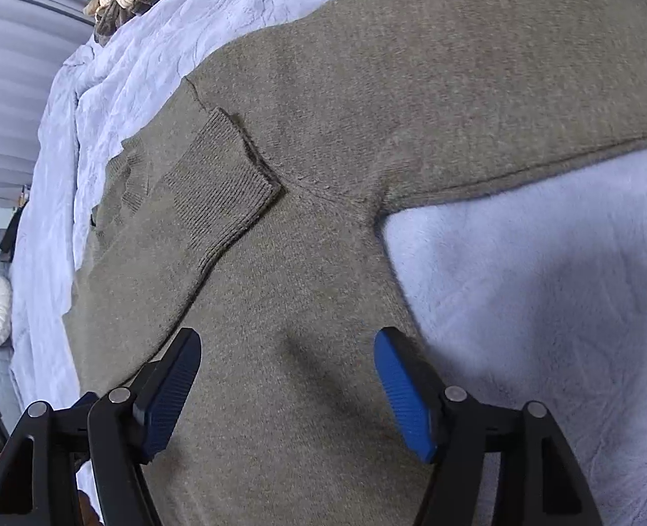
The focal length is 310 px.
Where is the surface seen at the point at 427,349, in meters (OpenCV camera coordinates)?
(0.041, 0.034, 0.113)

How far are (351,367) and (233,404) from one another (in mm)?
79

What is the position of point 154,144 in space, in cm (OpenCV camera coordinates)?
(-14.5, -10.3, 22.4)

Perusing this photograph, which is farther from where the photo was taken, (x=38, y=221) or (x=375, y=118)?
(x=38, y=221)

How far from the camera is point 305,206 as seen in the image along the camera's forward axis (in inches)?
5.65

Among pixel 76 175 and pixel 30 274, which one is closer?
pixel 76 175

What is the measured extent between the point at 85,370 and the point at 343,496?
367 millimetres

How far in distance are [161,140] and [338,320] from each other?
0.21 metres

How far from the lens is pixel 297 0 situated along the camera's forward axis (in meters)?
0.15

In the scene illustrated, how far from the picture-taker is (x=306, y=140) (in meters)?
0.15

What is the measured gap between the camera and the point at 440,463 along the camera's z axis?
5.4cm

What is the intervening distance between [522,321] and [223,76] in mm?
222

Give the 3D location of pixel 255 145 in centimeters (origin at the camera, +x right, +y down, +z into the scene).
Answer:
(-3.8, -6.7, 16.3)

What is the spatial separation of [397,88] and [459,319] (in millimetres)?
98

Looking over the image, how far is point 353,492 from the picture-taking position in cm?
11.3

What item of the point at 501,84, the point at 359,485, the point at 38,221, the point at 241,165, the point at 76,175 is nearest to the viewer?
the point at 501,84

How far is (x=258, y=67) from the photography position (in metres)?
0.16

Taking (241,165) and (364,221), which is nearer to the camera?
(364,221)

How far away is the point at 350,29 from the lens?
128mm

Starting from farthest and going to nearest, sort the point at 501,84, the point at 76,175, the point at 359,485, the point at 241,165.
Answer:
the point at 76,175 > the point at 241,165 > the point at 359,485 > the point at 501,84

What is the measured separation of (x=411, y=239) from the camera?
0.12 meters

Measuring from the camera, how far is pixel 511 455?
59 millimetres

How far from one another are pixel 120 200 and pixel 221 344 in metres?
0.20
